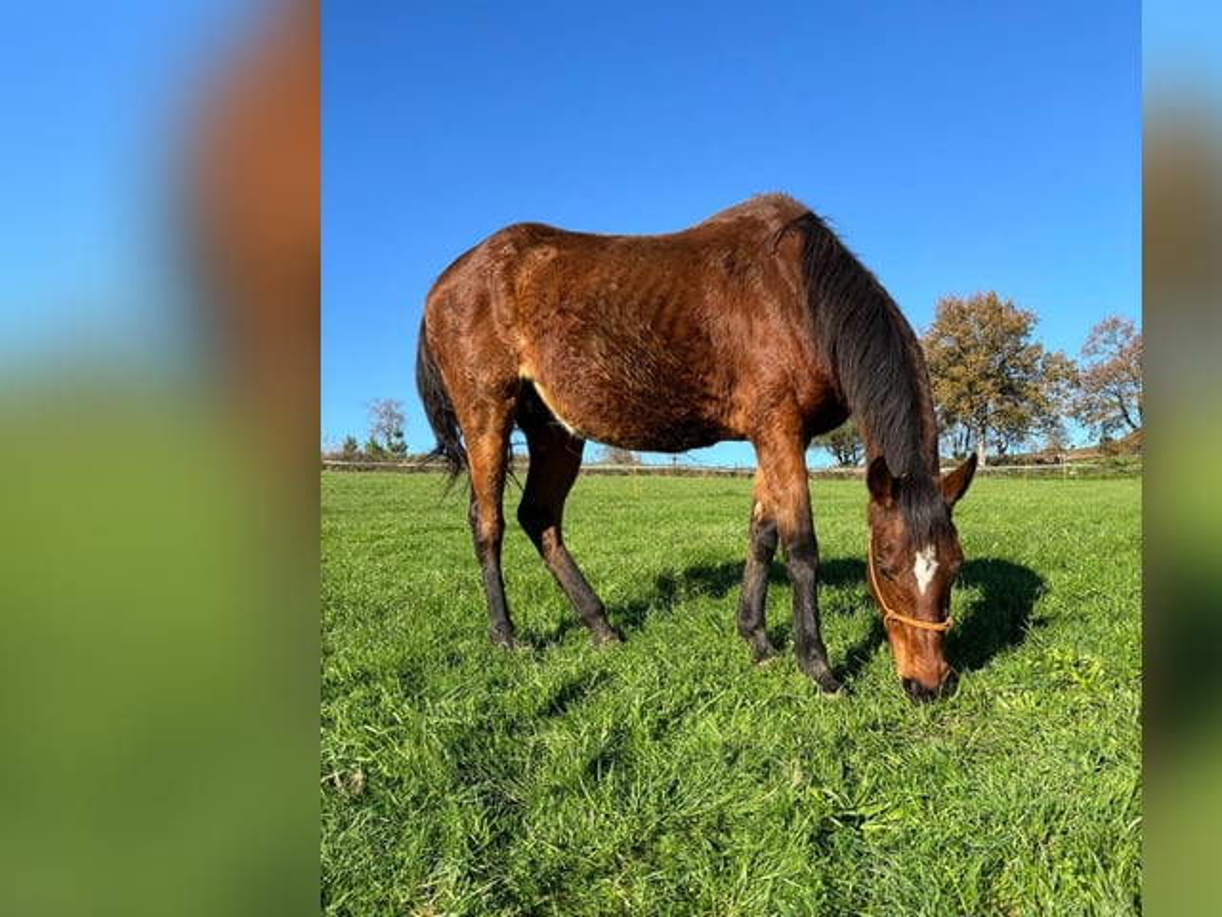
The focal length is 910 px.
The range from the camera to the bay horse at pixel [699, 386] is 120.6 in.
